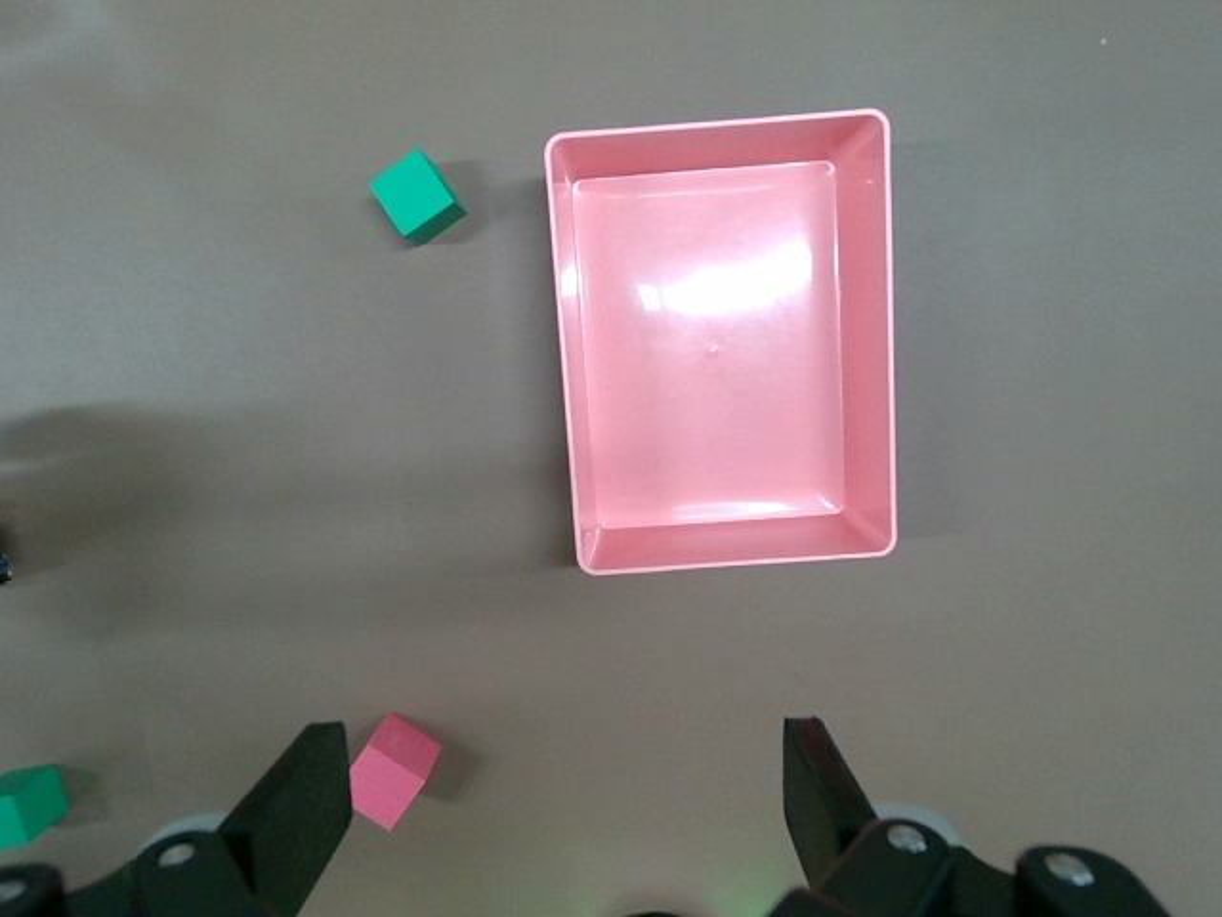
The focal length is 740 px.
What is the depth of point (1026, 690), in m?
0.672
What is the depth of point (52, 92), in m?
0.606
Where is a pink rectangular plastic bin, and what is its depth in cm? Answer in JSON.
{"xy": [722, 247], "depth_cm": 61.7}
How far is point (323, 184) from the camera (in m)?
0.614
